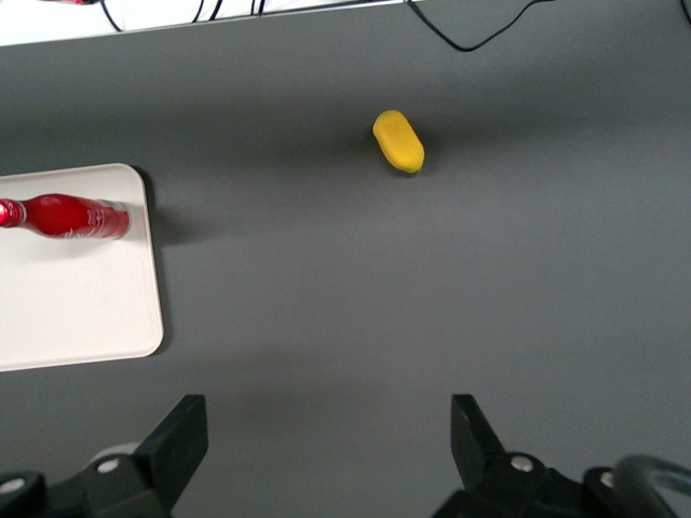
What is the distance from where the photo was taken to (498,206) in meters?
0.566

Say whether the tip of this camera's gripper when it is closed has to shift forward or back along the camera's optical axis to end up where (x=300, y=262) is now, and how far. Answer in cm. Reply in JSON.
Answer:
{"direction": "forward", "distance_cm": 41.6}

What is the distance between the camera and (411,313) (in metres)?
0.574

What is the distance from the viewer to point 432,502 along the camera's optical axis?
0.588m

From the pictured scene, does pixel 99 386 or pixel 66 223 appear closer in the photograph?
pixel 66 223

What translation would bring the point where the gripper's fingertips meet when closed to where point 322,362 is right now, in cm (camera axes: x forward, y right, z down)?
(42.3, -2.9, 8.9)

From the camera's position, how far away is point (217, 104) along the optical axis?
56.1 centimetres

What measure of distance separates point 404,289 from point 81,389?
47.6cm

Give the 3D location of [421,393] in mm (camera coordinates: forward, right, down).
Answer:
(580, 99, 187)

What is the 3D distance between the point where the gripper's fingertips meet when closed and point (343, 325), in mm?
422

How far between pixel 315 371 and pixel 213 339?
150 mm

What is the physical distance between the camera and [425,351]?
577mm

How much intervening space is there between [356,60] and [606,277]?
17.83 inches

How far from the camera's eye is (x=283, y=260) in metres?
0.571

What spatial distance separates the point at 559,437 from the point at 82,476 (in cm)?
63.7

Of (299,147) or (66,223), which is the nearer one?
(66,223)

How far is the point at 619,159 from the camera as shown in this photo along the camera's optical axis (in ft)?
1.846

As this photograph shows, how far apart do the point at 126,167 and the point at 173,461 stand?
54.7 cm

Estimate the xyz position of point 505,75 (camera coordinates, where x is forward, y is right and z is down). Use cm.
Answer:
(55.8, 21.0, -24.9)

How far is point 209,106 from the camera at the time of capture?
561mm

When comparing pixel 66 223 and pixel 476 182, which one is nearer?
pixel 66 223

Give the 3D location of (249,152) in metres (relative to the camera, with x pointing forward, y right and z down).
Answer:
(0.564, -0.137, -0.145)

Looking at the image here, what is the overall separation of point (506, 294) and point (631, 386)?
22.2 centimetres

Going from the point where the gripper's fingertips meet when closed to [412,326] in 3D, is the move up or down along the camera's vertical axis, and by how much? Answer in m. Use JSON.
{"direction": "down", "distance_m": 0.039}

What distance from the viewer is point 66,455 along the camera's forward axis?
587 millimetres
